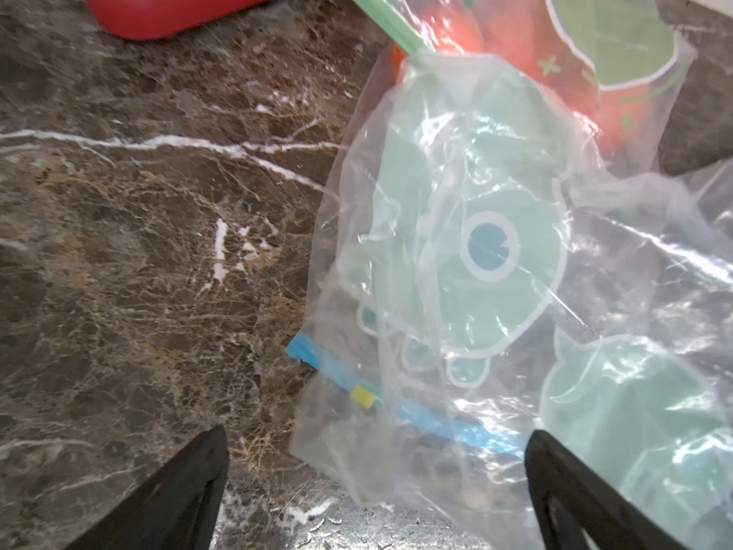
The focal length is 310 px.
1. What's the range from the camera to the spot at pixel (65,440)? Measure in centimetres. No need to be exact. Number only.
16
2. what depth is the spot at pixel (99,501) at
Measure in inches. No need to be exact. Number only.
6
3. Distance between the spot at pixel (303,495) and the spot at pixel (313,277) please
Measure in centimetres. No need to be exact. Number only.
12
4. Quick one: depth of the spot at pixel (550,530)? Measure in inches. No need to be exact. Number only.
3
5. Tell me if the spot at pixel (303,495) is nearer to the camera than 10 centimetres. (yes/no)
no
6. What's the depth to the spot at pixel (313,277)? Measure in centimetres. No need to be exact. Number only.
21
